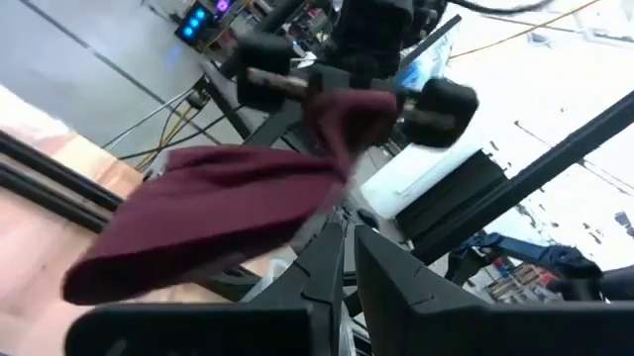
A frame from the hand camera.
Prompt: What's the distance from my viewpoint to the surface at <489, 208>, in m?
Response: Its depth is about 0.52 metres.

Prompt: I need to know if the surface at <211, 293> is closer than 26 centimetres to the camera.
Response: no

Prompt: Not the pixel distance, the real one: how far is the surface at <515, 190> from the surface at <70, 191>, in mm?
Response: The distance is about 715 millimetres.

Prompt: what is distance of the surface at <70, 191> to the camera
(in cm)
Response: Around 52 centimetres.

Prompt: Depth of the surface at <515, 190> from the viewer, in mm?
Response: Estimated at 497 millimetres.

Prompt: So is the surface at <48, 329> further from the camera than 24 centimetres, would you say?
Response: yes

